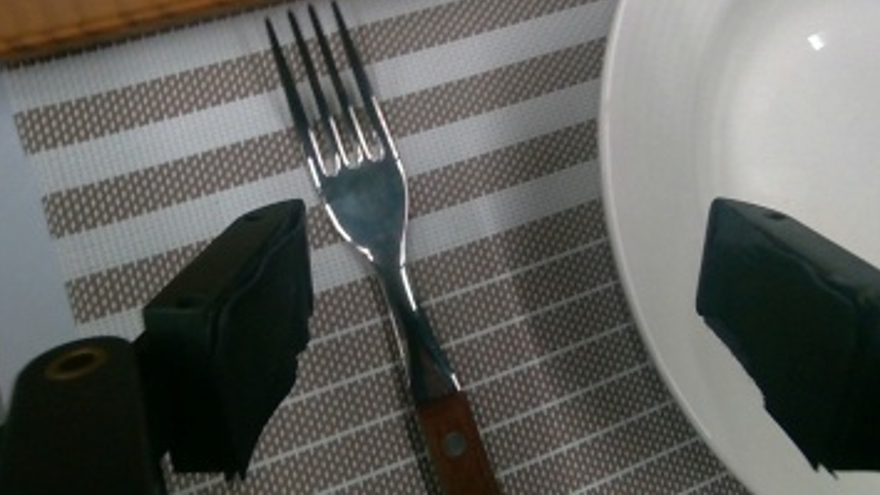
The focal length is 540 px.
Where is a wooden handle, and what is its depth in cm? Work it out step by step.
Location: (463, 471)
Edge pixels: (433, 457), (480, 440)
Apparent span = sqrt((480 - 433)^2 + (457 - 440)^2) = 50 px
Real span: about 1.3 cm
Distance from the camera = focal length * real span / apparent span = 540 * 1.3 / 50 = 14.0 cm
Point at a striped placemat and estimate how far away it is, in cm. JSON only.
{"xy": [152, 115], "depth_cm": 14.3}
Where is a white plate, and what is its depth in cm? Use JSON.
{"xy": [796, 65], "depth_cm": 16.7}
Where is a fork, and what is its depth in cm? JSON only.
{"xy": [354, 165], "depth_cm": 14.9}
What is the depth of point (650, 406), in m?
0.159
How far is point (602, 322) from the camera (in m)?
0.159
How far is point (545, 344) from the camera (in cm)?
15.6
